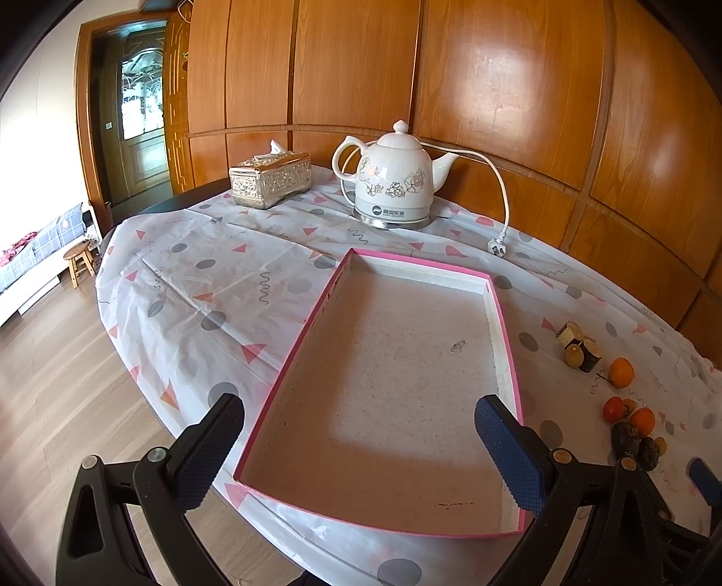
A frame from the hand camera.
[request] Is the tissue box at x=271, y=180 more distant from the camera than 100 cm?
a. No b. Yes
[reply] a
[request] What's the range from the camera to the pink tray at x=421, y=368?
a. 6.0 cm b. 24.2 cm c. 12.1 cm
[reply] b
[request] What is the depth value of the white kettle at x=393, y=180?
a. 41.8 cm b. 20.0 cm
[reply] a
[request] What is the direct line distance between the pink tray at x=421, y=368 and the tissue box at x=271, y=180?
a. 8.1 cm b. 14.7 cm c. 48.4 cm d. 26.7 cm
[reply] c
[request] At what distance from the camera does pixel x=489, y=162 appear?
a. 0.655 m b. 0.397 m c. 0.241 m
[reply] b
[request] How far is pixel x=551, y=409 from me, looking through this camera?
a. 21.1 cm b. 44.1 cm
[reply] a
